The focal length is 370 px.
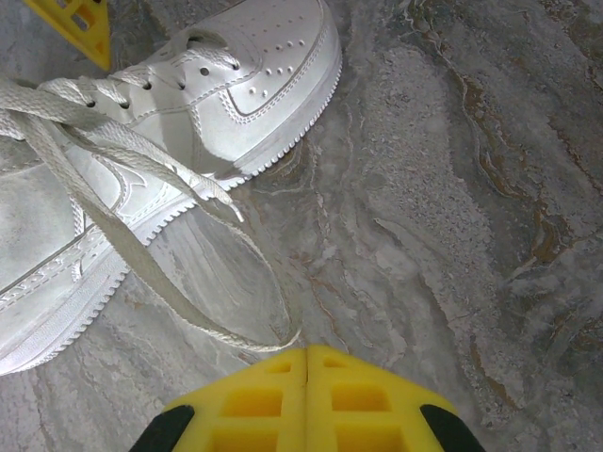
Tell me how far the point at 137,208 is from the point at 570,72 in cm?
27.4

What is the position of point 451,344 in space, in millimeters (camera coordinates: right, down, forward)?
(78, 62, 192)

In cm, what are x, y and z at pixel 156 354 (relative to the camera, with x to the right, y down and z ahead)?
(-8.0, 7.0, 20.0)

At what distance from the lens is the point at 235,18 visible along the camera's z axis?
0.19 m

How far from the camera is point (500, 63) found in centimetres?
24.1

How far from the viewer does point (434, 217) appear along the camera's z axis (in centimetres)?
21.3

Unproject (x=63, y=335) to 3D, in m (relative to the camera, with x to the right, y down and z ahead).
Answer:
(-0.127, 0.058, 0.194)

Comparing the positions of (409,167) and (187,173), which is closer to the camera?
(187,173)

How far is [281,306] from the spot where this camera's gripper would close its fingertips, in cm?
11.2

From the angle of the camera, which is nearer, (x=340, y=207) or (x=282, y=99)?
(x=282, y=99)

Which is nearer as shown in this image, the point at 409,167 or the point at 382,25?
the point at 409,167

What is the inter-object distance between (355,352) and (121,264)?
0.14 meters

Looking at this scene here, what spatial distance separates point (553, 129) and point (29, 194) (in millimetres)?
274

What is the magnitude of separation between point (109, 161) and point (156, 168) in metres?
0.02

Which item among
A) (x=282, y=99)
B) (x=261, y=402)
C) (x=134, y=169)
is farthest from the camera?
(x=282, y=99)

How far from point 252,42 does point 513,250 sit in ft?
0.58

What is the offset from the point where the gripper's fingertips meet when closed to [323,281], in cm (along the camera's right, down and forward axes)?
(1.1, -0.5, 11.3)

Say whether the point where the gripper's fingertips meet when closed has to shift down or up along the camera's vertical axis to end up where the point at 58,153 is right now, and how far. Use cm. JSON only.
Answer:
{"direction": "up", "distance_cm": 6.0}

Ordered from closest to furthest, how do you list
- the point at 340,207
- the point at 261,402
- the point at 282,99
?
the point at 261,402 → the point at 282,99 → the point at 340,207

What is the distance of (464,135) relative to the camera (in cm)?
22.7

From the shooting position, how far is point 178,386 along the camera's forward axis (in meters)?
0.20

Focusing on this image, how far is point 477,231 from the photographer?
209 mm

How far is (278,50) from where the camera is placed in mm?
184

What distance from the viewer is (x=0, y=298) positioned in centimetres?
14.2

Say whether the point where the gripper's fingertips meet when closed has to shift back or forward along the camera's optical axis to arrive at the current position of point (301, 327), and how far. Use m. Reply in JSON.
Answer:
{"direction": "forward", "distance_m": 0.106}

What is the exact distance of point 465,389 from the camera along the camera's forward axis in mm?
185

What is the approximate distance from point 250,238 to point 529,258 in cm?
15.7
